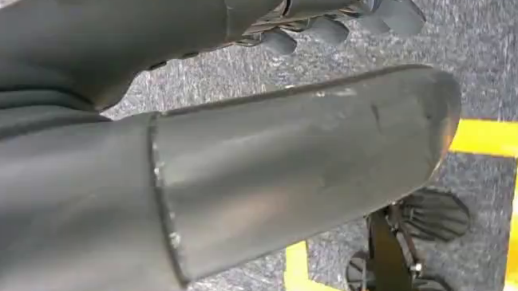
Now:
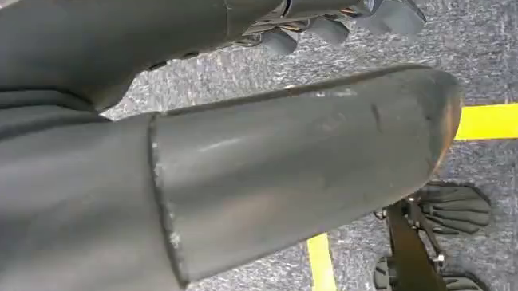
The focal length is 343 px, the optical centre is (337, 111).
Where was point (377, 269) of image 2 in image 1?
[351, 263]
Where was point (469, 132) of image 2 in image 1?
[459, 144]
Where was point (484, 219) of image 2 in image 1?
[460, 229]
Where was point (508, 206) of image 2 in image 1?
[485, 219]
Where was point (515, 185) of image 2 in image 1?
[494, 200]
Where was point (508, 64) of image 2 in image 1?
[506, 84]
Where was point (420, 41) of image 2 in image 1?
[422, 47]
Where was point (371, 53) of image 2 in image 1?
[372, 52]
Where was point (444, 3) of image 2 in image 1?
[451, 14]
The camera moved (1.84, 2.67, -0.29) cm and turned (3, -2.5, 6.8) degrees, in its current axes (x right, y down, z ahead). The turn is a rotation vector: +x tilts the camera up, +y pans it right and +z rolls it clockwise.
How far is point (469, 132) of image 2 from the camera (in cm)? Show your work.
Same point in image 1: (459, 144)
Lens distortion: small
Corrected for the turn = (459, 144) rotated by (-3, 2.5, -6.8) degrees = (481, 147)
Disparity in y = 147 - 132 = 15 px
Pixels from centre = 147 - 111 = 36 px
Depth = (focal length * move down - pixels from centre * move ahead) / disparity = (343 * 2.67 - 36 * (-0.29)) / 15 = (915.81 - (-10.44)) / 15 = 926.25 / 15 = 61.8 cm
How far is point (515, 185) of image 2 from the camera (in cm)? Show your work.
Same point in image 1: (494, 200)
Lens distortion: small
Corrected for the turn = (494, 200) rotated by (-3, 2.5, -6.8) degrees = (526, 201)
Disparity in y = 201 - 185 = 16 px
Pixels from centre = 201 - 111 = 90 px
Depth = (focal length * move down - pixels from centre * move ahead) / disparity = (343 * 2.67 - 90 * (-0.29)) / 16 = (915.81 - (-26.1)) / 16 = 941.91 / 16 = 58.9 cm
